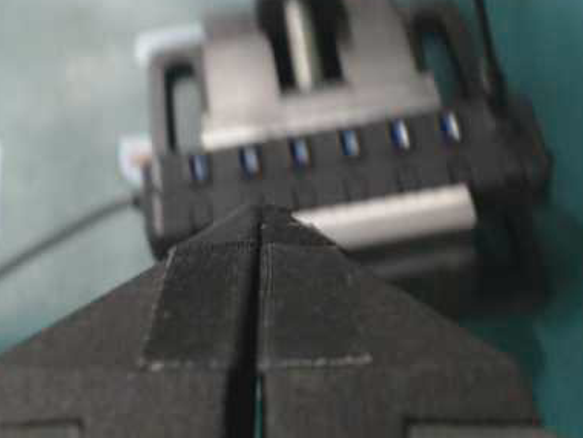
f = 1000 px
What's the depth to the spot at 272,172? No need to be exact. Tell me briefly.
399 mm.
How much more distant from the viewpoint is the spot at 25,175 than the spot at 550,341? No need to be exact. Answer in a sentence.
It's 80 mm farther away.
What's the depth of the spot at 473,166 in this frame? No need to be exact. Tell me briefly.
Somewhere near 392 mm.
Give me the direct distance from the spot at 413,129 to the spot at 352,220. No need to be exact. Tell me briefly.
About 52 mm apart.
For the log: distance between the spot at 272,172 and the spot at 550,341? No need to be exact. Answer in a sentence.
I get 131 mm.
Quick one: depth of the spot at 352,220? No need to be exact. Tell me briefly.
Around 381 mm.
depth of the spot at 548,380
No need to be exact. Answer in a sentence.
The spot at 548,380 sits about 395 mm away.
What distance separates the spot at 413,129 from the camera? No need to be exact. Tell me briefly.
406 mm.
